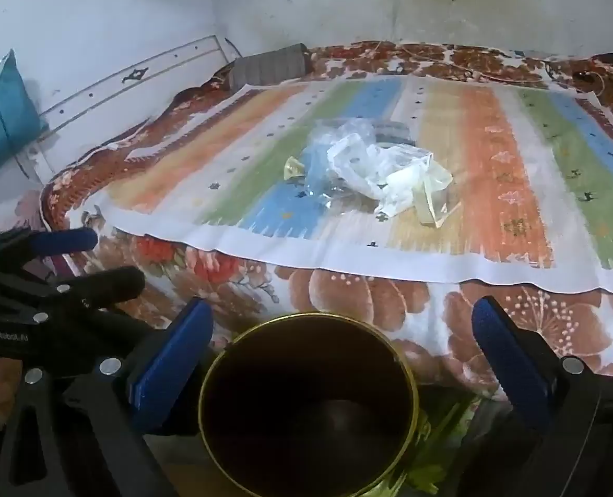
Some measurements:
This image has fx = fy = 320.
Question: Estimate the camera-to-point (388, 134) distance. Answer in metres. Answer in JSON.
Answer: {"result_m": 0.563}

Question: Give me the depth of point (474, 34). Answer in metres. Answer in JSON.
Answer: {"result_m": 0.967}

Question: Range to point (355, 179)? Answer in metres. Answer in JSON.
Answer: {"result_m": 0.400}

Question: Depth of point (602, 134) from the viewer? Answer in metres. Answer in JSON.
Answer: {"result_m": 0.499}

